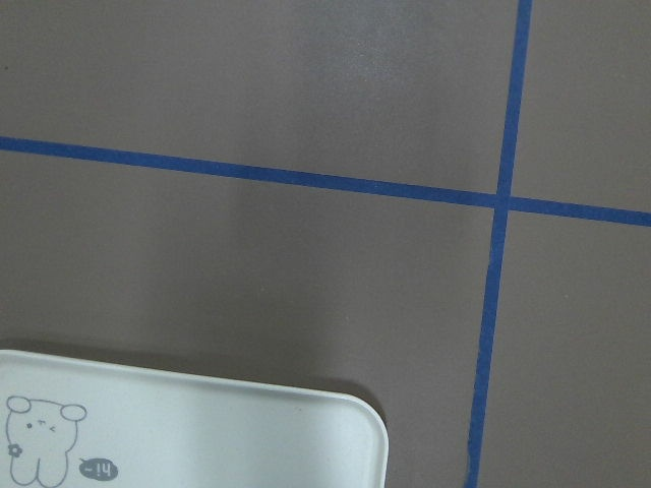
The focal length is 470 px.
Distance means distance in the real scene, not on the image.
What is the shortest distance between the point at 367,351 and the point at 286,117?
0.182 m

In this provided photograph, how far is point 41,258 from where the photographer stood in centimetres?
35.0

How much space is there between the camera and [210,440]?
341 mm

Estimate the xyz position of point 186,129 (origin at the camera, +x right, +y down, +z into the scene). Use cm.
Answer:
(-10.4, -8.4, 35.0)

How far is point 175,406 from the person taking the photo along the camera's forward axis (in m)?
0.342

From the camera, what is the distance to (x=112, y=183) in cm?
35.0

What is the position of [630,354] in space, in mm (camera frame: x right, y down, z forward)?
(220, 81, 337)

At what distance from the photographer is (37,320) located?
348 millimetres

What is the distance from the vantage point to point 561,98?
0.343 meters

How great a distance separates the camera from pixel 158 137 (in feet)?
1.148

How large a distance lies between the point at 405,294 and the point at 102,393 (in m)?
0.234

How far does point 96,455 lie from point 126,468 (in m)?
0.024

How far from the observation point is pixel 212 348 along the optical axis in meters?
0.345

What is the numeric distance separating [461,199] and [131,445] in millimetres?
301

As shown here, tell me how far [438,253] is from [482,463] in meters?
0.154

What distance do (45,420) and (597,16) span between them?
1.653 ft

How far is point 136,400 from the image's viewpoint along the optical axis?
1.124 ft

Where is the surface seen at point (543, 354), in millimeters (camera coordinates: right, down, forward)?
(157, 81, 339)
